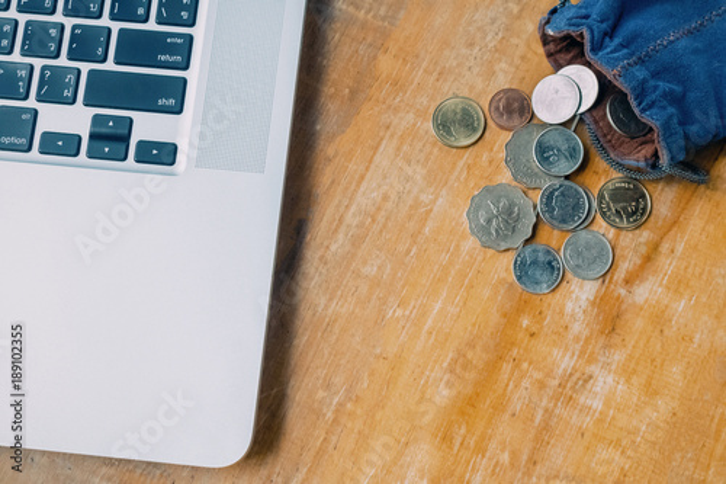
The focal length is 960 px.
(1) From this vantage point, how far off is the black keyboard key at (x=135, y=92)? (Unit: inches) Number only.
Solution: 15
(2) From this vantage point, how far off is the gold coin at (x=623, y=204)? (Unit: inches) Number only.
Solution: 16
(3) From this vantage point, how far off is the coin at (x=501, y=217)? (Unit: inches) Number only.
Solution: 16
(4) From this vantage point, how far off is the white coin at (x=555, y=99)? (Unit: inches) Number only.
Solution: 16
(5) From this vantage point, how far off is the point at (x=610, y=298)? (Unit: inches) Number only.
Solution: 16
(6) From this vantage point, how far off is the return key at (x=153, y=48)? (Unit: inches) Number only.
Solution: 15
